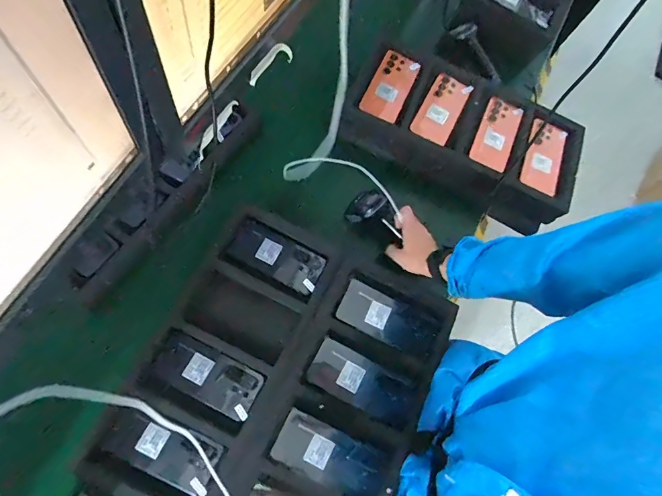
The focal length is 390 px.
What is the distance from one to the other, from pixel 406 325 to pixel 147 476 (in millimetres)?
464

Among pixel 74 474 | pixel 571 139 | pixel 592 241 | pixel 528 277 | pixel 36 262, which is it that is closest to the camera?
pixel 36 262

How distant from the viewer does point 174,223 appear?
697 millimetres

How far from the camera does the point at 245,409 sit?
0.64m

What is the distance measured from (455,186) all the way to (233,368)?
21.69 inches

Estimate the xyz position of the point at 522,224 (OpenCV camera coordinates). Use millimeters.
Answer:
(391, -49, 790)

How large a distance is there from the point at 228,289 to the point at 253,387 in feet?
0.57

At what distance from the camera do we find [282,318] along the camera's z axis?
687mm

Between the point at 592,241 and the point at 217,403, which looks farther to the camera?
the point at 217,403

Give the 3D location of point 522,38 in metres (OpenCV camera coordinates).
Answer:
(0.484, -0.530, 0.978)

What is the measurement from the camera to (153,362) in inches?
24.99

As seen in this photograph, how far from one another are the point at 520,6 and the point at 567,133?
368 mm

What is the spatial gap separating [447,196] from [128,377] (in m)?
0.67

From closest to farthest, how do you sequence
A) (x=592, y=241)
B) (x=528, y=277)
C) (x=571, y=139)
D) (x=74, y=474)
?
(x=592, y=241) → (x=528, y=277) → (x=74, y=474) → (x=571, y=139)

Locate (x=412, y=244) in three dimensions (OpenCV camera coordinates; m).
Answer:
(0.147, -0.007, 0.701)

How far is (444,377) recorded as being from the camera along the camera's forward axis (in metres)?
0.58

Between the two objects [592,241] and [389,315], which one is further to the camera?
[389,315]

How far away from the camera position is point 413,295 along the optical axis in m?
0.70

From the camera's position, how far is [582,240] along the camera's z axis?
0.37 meters

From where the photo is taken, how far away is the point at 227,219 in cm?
72.3

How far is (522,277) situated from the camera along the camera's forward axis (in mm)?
439

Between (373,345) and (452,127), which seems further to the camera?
(452,127)

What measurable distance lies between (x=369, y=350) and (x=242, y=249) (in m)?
0.29
